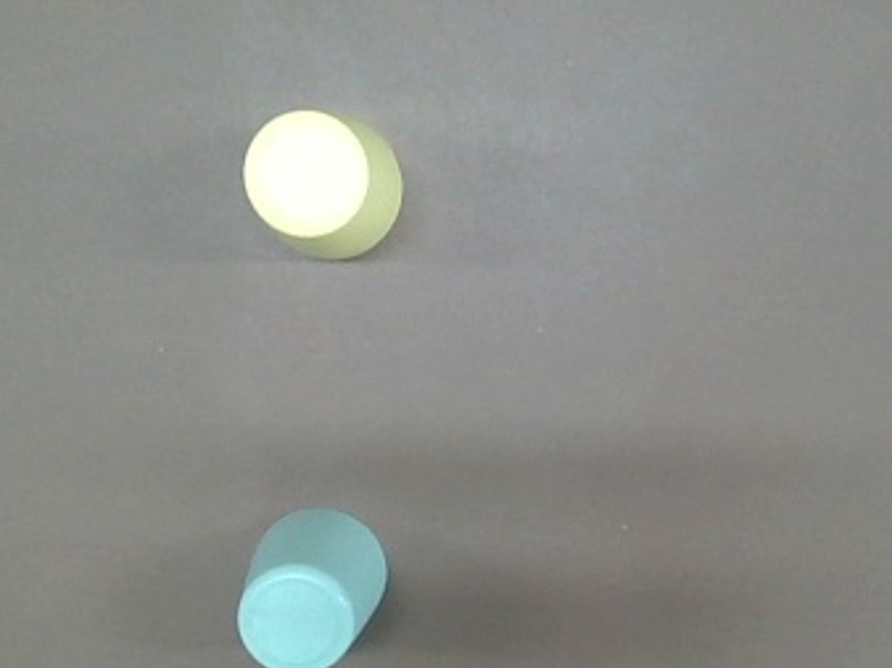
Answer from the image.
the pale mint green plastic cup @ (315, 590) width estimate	6.3 cm.
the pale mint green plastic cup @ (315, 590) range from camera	48.8 cm.
